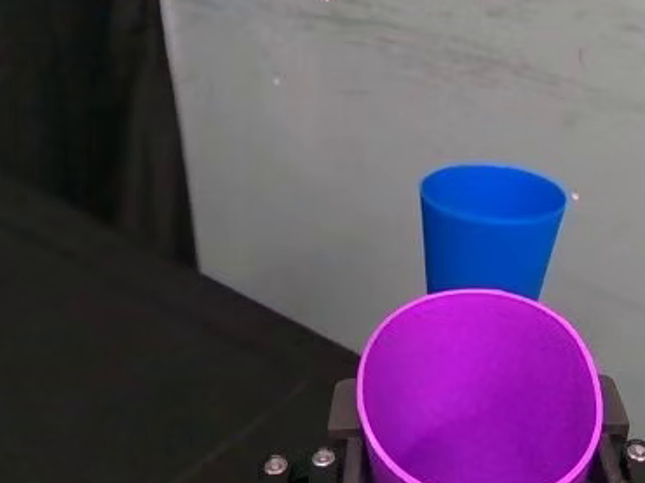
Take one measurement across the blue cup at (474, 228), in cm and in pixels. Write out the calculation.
Physical size ≈ 5.7 cm
Endpoints: (422, 225), (559, 234)
Size in pixels = √((559 - 422)² + (234 - 225)²) = 137 px
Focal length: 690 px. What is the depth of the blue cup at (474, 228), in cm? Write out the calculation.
Distance = focal length · physical size / size in pixels = 690 · 5.7 / 137 = 28.7 cm
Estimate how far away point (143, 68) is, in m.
0.95
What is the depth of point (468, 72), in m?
0.67
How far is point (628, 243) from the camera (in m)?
0.62
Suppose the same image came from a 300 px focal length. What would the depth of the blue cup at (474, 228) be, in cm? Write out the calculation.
Distance = focal length · physical size / size in pixels = 300 · 5.7 / 137 = 12.5 cm
